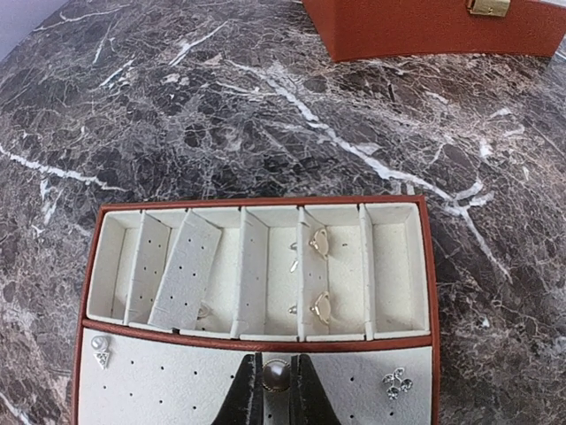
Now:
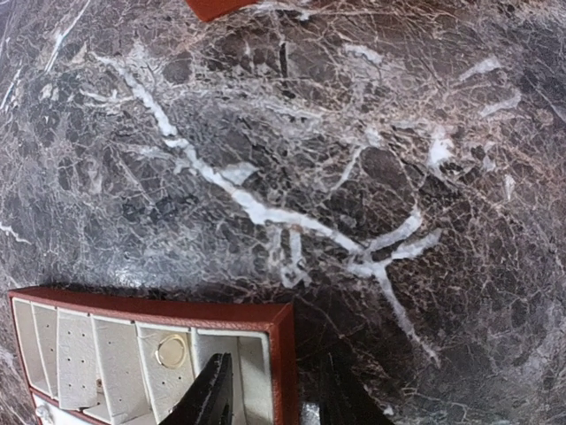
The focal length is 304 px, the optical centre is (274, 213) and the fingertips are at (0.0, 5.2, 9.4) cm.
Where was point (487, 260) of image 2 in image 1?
[523, 212]
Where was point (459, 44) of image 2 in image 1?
[487, 99]
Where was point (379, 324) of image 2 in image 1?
[470, 248]
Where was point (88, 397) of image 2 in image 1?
[187, 317]
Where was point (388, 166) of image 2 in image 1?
[459, 155]
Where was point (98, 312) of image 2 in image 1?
[255, 203]
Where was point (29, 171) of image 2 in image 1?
[141, 131]
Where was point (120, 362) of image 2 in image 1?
[256, 263]
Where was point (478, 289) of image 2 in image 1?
[522, 229]
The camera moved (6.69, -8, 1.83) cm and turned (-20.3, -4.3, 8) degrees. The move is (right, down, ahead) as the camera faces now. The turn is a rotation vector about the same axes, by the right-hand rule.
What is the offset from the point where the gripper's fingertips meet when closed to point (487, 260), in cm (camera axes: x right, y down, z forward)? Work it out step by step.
Same point in image 1: (523, 212)
Lens distortion: too large to triangulate
Depth by eye ≈ 8.9 cm
Right of the camera ≈ 7.6 cm
Down from the camera ≈ 1.7 cm
From the fingertips = (right, down, depth) - fingertips = (7.6, 1.7, 8.9) - (0.0, 5.2, 9.4) = (7.6, -3.5, -0.5) cm
Would the fingertips close on that exact spot? no
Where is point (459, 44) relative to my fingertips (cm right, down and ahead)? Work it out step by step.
Same point in image 1: (487, 99)
Lens distortion: too large to triangulate
Depth by eye ≈ 9.3 cm
Right of the camera ≈ 7.4 cm
Down from the camera ≈ -6.8 cm
From the fingertips = (right, down, depth) - fingertips = (7.4, -6.8, 9.3) - (0.0, 5.2, 9.4) = (7.4, -12.0, -0.1) cm
Would the fingertips close on that exact spot? no
